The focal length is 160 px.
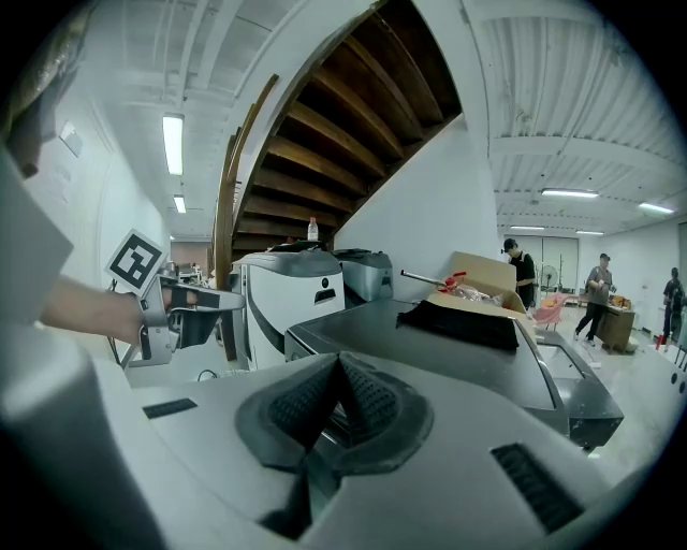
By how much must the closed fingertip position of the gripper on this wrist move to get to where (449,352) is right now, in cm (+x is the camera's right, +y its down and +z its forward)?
(23.4, 11.8, 18.3)

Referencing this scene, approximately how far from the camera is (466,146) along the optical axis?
40.81 inches

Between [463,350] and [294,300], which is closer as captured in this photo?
[463,350]

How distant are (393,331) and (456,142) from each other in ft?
5.829

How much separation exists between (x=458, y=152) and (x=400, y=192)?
690mm

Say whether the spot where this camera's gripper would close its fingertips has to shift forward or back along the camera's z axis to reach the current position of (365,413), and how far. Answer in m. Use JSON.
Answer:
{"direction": "back", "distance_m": 0.032}

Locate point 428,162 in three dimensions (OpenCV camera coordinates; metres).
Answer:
(0.822, -1.054, 1.271)

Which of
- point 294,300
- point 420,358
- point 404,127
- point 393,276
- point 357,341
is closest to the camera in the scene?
point 420,358

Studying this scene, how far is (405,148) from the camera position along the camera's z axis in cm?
134.0

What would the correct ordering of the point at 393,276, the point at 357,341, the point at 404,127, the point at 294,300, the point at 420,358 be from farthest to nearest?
the point at 393,276 > the point at 404,127 > the point at 294,300 > the point at 357,341 > the point at 420,358

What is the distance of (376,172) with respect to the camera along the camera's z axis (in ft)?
4.736

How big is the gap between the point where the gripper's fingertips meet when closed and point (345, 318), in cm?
41.9

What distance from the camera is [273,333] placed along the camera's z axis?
0.684 meters

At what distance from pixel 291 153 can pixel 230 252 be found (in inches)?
41.07

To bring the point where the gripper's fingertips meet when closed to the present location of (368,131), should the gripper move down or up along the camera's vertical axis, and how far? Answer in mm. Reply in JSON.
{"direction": "up", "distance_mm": 1180}

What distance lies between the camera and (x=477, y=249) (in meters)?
1.157

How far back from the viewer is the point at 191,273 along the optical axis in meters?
4.567

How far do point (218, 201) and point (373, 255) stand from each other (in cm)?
150.3

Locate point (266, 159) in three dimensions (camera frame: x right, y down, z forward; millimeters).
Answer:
(-551, -821, 972)

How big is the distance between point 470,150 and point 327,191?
56.26 inches

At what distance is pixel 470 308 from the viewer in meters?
0.560

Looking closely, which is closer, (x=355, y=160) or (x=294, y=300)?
(x=294, y=300)

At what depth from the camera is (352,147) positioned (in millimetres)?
1124

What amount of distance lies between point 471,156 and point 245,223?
7.260 feet

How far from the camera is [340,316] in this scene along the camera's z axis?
0.532 metres

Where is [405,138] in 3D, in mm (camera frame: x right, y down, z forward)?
(591, -1280, 1223)
